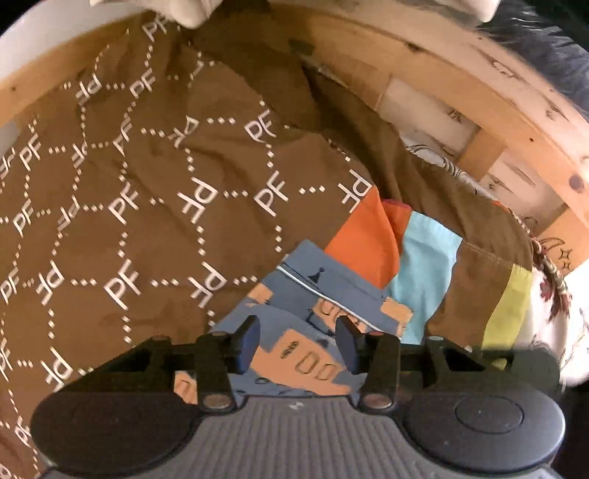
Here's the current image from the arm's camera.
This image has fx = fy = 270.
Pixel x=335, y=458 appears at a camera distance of 3.8 centimeters.
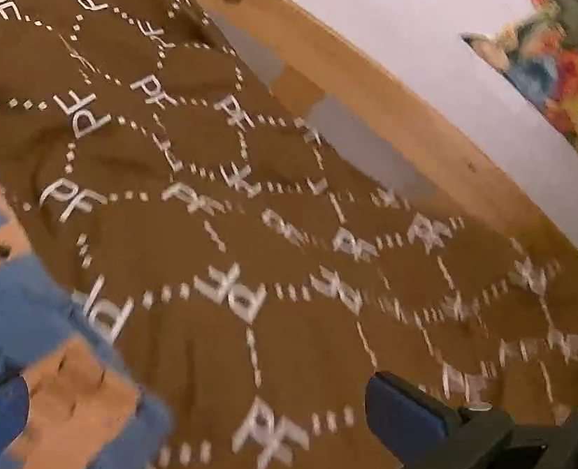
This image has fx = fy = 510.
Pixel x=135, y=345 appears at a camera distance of 21.2 centimeters.
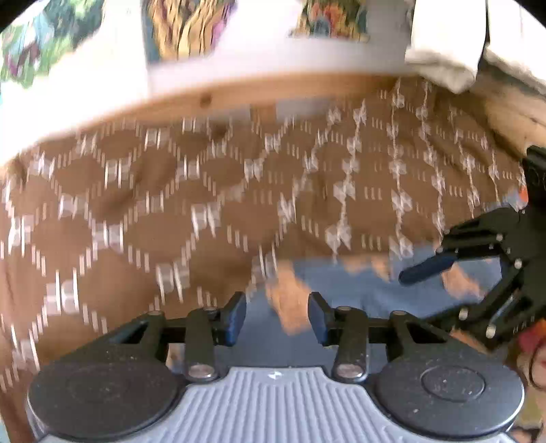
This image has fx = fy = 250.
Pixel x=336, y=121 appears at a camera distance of 44.3 centimeters.
